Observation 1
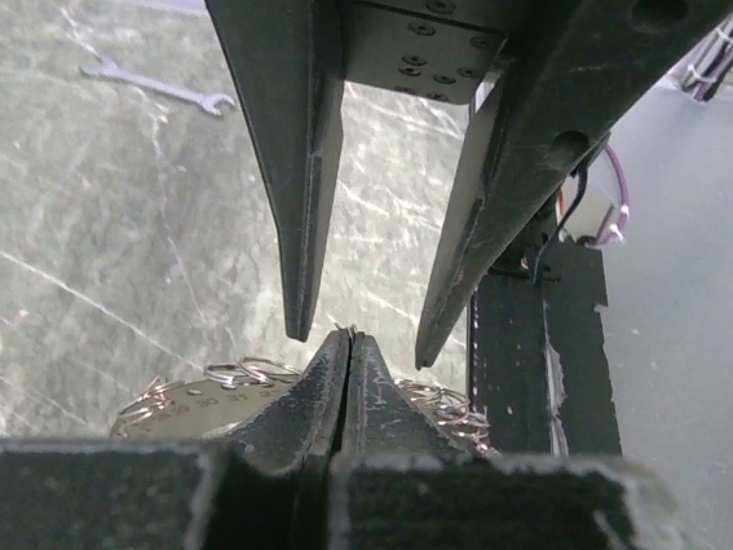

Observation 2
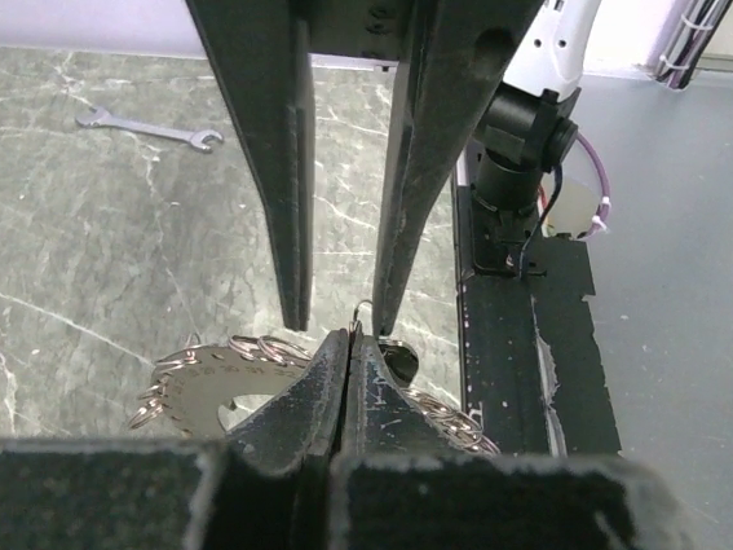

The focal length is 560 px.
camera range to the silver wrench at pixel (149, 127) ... 24.9 in
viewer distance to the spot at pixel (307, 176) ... 4.9 in
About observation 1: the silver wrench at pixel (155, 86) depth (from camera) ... 23.6 in
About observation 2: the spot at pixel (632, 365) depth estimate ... 18.3 in
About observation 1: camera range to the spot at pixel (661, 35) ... 3.4 in
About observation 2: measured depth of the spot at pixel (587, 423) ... 16.9 in
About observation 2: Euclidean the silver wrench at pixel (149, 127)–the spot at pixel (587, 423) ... 21.4 in
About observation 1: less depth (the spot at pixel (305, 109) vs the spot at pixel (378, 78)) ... The spot at pixel (305, 109)
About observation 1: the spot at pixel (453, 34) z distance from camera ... 5.1 in
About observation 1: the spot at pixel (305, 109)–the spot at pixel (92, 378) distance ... 14.4 in
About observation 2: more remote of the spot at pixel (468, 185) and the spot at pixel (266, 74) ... The spot at pixel (468, 185)
